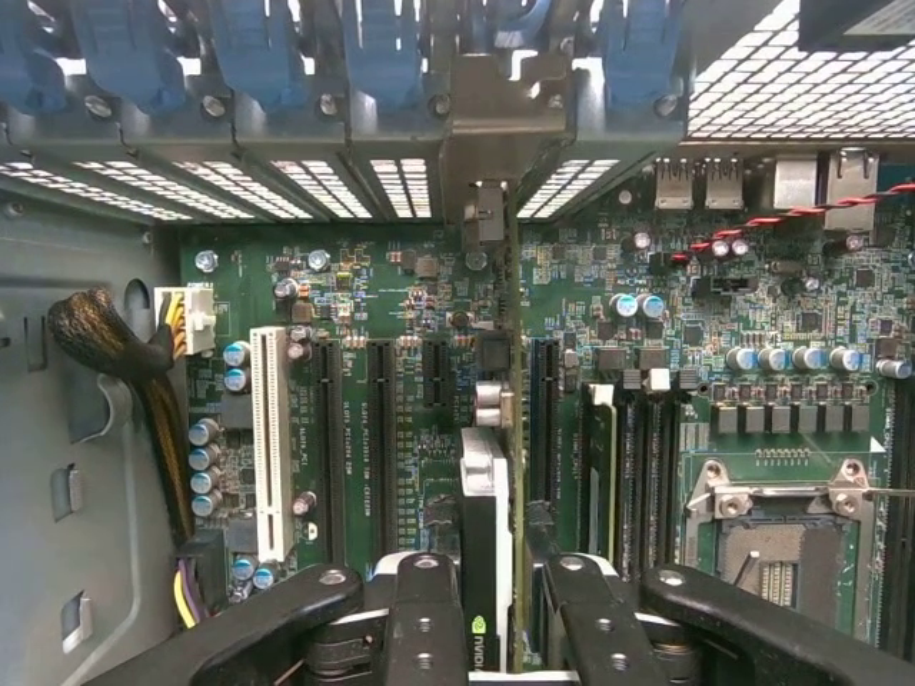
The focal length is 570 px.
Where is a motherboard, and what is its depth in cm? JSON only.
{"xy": [706, 399], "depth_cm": 21.8}
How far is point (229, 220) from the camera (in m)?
0.197
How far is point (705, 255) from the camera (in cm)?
20.9
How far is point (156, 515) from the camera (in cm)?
20.4
